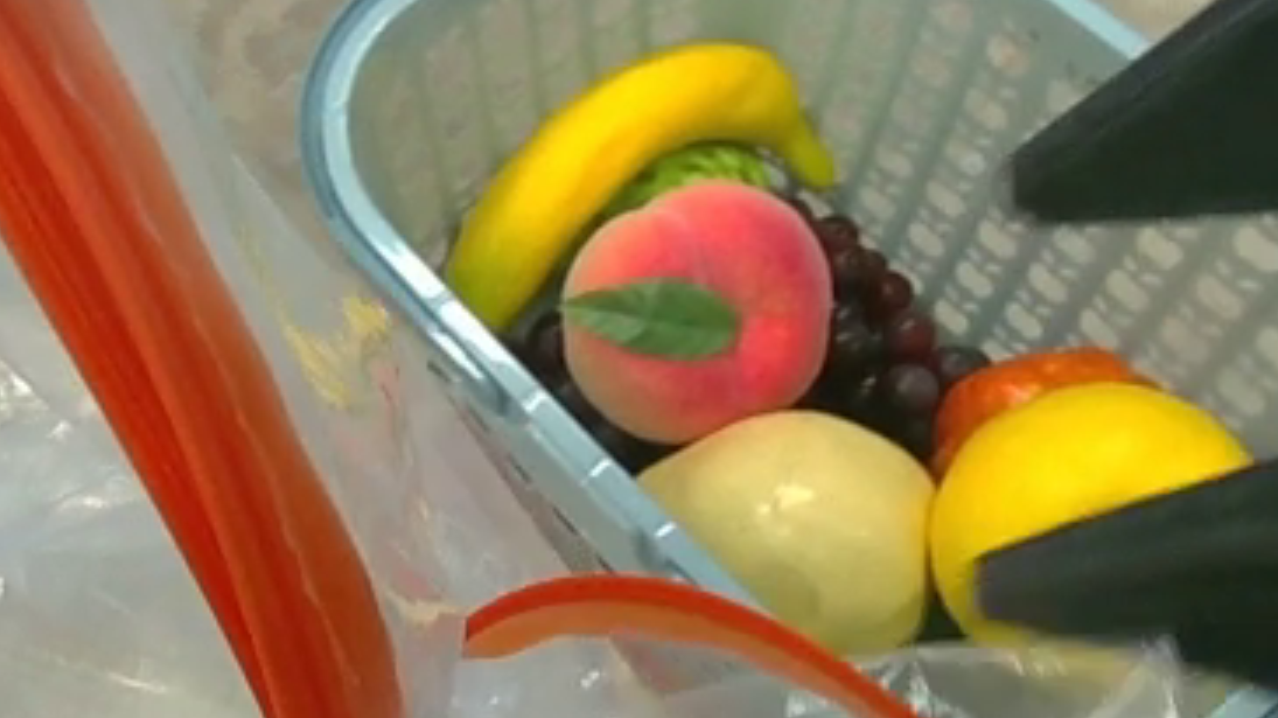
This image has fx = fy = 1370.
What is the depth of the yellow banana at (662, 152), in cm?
47.3
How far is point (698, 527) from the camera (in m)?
0.37
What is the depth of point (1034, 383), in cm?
39.8
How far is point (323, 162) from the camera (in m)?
0.36
